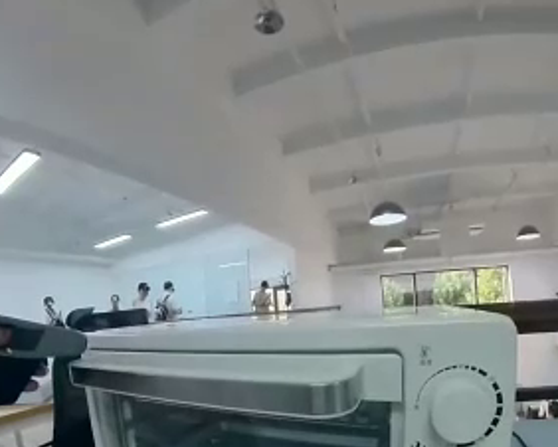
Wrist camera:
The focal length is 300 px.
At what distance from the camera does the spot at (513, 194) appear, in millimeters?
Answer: around 5108 millimeters
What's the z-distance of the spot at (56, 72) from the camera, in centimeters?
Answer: around 163.6 centimeters
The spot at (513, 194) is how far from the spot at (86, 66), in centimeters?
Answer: around 650.8 centimeters
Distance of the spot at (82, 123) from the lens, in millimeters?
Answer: around 1794 millimeters
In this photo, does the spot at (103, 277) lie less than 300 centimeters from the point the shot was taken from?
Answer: no
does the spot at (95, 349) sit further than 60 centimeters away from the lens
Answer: no
